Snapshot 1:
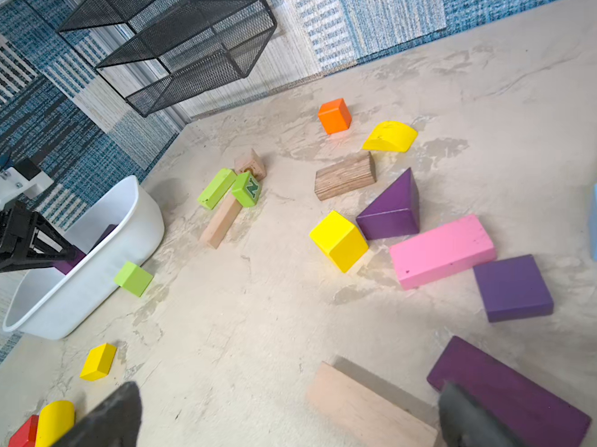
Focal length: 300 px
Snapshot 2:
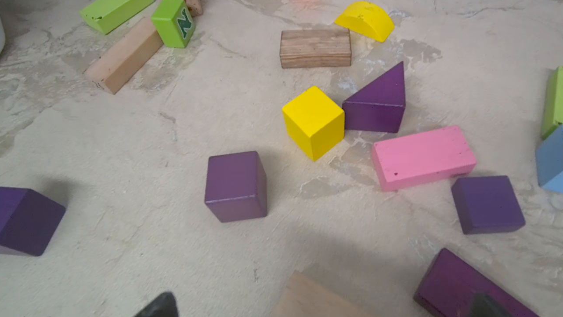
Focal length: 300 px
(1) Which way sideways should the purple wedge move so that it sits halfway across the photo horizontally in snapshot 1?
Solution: left
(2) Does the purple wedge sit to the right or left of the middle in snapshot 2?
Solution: right
